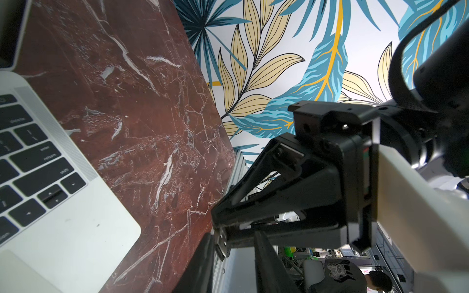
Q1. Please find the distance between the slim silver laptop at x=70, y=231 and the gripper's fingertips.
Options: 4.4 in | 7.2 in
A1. 7.2 in

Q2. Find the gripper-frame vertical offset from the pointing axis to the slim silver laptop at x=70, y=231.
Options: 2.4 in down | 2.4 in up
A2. 2.4 in down

